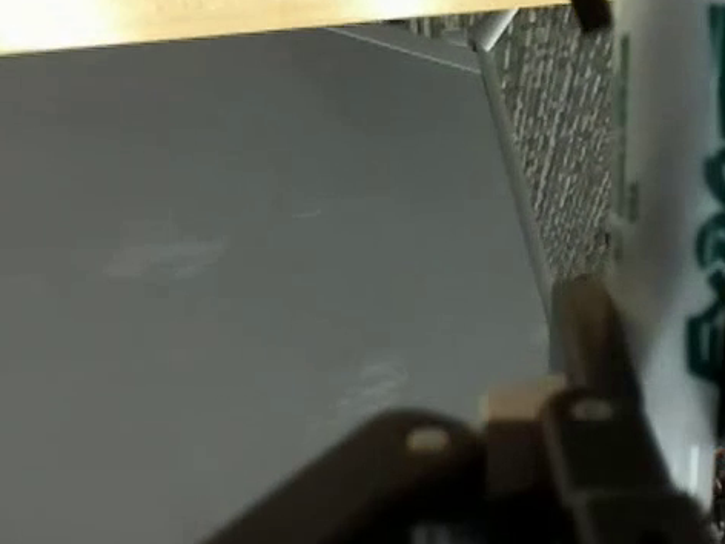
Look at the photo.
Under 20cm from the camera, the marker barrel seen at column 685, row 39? yes
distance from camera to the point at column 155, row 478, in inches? 47.8in.
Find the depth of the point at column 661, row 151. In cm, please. 14.3cm from the camera.
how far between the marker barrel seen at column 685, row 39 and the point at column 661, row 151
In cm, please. Straight line: 1.5cm.
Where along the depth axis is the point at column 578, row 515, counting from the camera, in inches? 3.9in or so.
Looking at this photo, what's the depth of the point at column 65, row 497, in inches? That's 44.8in.
